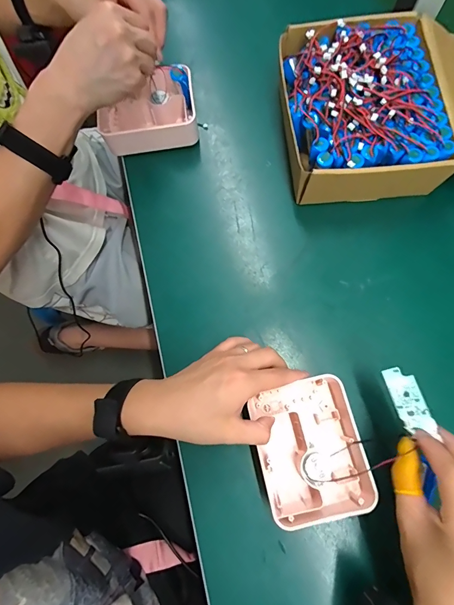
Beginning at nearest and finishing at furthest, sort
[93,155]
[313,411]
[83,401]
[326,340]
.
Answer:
[83,401] < [313,411] < [326,340] < [93,155]

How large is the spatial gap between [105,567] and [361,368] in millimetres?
327

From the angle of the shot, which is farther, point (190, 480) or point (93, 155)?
point (93, 155)

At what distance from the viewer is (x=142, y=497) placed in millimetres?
447

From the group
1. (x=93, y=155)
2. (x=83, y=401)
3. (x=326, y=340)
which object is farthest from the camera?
(x=93, y=155)

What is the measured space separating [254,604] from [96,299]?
50.5 cm

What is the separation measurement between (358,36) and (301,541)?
572 mm

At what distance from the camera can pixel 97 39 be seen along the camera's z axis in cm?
34.1

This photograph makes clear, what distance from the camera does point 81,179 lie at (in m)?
0.60

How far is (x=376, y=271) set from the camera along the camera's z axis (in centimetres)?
40.1

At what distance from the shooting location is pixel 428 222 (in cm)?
40.6

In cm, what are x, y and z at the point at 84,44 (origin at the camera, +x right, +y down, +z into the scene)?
(-14.6, -26.4, 34.9)

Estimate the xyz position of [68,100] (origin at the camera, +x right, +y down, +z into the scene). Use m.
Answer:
(-0.169, -0.214, 0.361)

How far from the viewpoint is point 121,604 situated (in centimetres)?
28.5

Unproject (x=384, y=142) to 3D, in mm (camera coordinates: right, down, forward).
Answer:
(174, -176, 369)

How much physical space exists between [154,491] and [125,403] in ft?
0.76

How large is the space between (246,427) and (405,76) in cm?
43.0

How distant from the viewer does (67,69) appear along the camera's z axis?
0.36 meters

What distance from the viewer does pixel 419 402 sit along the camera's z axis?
0.911ft

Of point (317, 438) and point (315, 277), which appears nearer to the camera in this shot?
point (317, 438)

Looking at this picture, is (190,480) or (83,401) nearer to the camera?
(83,401)

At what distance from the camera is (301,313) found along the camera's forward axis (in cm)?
40.1

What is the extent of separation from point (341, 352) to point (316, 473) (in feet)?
0.46
